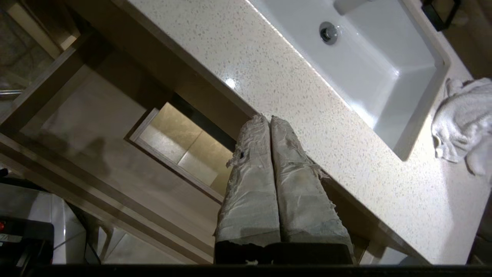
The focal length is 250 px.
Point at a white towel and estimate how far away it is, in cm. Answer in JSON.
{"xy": [465, 120], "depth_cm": 50.6}
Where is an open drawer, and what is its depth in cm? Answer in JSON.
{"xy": [89, 127], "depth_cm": 72.4}
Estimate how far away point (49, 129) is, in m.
0.690
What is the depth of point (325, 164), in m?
0.400
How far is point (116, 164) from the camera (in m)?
0.752
